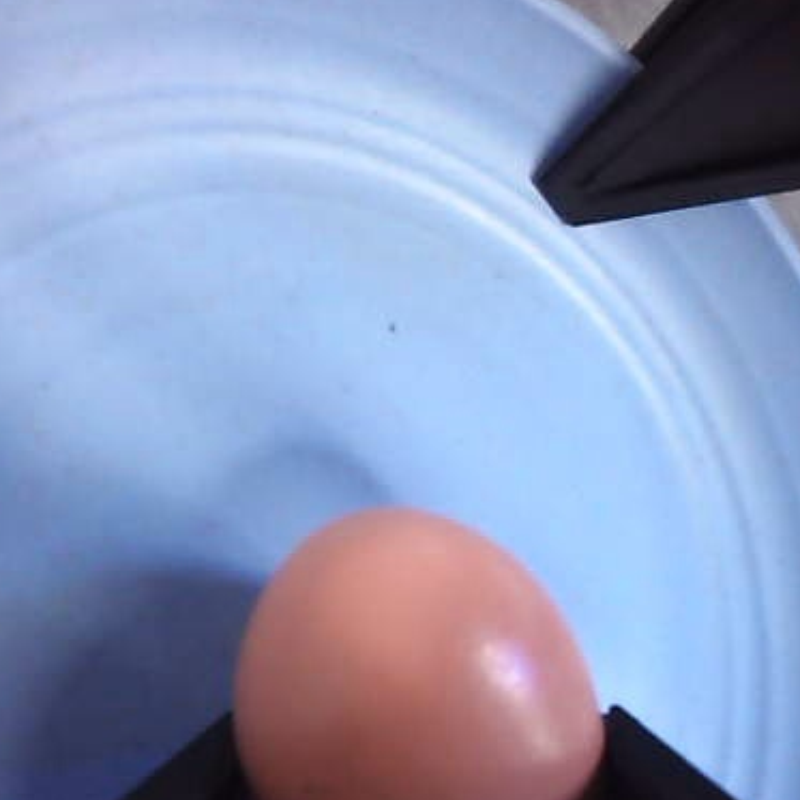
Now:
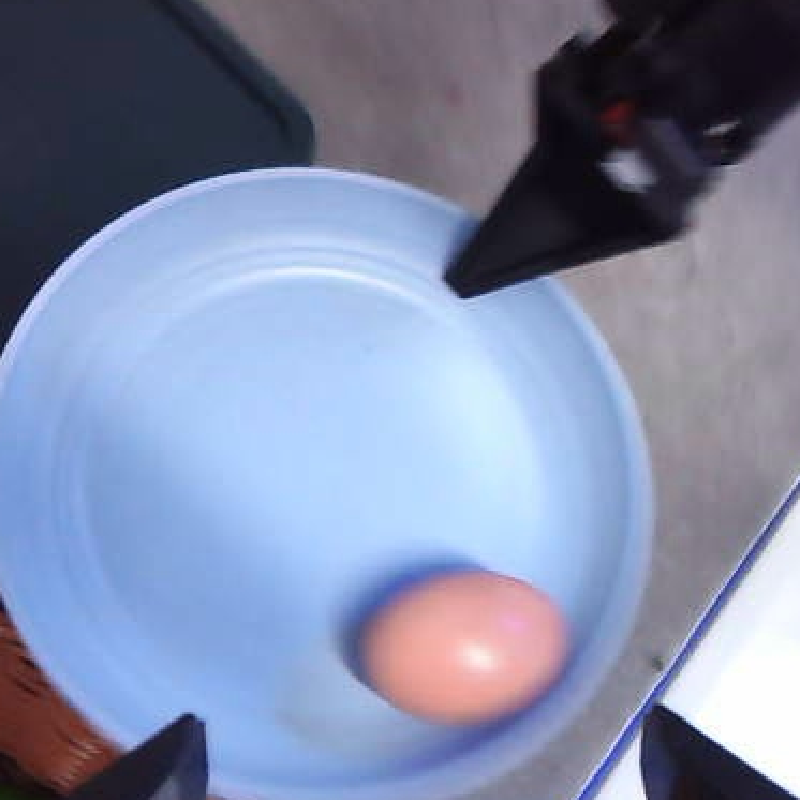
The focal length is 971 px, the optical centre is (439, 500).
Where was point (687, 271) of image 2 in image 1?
out of view
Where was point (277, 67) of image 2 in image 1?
out of view
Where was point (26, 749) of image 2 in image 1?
out of view
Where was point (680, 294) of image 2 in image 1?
out of view
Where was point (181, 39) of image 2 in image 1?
out of view
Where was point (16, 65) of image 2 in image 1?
out of view
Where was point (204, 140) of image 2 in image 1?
out of view
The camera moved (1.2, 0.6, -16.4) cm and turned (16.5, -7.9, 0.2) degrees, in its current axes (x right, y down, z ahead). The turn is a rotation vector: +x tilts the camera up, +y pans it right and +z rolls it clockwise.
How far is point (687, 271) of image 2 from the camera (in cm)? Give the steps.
Match in image 1: out of view, so can't triangulate
Depth by eye: about 50.7 cm
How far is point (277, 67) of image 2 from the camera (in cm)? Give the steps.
Match in image 1: out of view, so can't triangulate
Depth by eye: about 47.7 cm
